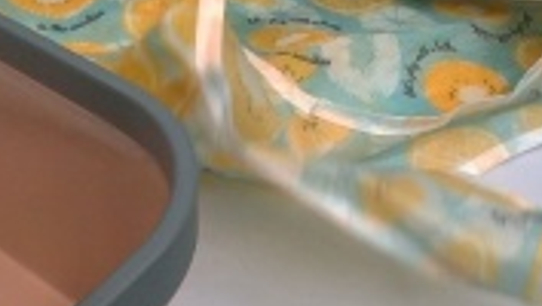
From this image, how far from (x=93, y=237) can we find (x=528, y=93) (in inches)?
8.99

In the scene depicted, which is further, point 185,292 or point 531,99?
point 531,99

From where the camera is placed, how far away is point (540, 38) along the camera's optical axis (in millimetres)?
364

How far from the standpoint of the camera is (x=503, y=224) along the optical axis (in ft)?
0.759

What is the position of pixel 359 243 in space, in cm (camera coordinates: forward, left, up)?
(24.4, -3.2, -3.3)

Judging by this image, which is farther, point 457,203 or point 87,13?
point 87,13

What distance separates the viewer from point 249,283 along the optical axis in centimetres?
22.5

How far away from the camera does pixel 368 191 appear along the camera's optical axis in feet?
0.798

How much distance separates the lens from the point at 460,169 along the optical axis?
277mm

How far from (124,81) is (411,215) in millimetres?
125

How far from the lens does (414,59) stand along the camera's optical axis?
1.109ft

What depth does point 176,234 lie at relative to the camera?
12.1 cm

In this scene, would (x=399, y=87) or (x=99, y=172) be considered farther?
(x=399, y=87)

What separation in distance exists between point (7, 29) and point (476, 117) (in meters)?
0.214

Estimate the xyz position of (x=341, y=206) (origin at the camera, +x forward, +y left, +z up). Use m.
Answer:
(0.242, -0.025, -0.020)

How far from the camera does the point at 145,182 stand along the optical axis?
155 mm

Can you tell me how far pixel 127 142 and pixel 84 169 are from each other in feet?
0.076

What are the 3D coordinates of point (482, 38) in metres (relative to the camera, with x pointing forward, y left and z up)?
(0.363, -0.113, 0.062)

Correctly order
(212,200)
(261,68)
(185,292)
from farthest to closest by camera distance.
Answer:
(261,68)
(212,200)
(185,292)

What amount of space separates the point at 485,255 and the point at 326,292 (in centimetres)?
5.5

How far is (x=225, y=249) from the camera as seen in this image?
0.768 ft

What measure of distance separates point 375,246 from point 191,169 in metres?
0.123

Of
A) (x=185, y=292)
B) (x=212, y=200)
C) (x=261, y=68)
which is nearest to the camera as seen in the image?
(x=185, y=292)
